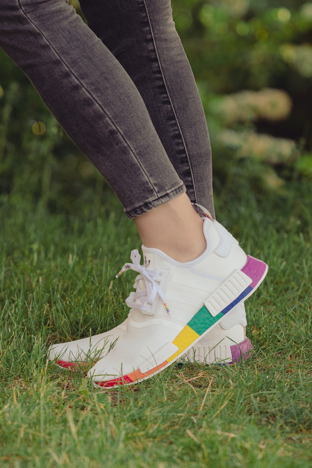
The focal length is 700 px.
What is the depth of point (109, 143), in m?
0.85
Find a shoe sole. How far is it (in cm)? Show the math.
Pixel: (199, 354)
Edge pixels: (53, 363), (252, 349)
Size in the image = √((252 - 53)² + (363 - 349)²) = 199 px
True size ≈ 26.9 cm
Depth = focal length × true size / size in the image = 700 × 26.9 / 199 = 94.6 cm
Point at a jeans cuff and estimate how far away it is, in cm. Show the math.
Pixel: (155, 202)
Edge pixels: (127, 216), (185, 187)
Size in the image = √((185 - 127)² + (216 - 187)²) = 65 px
True size ≈ 8.1 cm
Depth = focal length × true size / size in the image = 700 × 8.1 / 65 = 87.2 cm
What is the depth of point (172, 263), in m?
0.90
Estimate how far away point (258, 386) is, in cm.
85.6
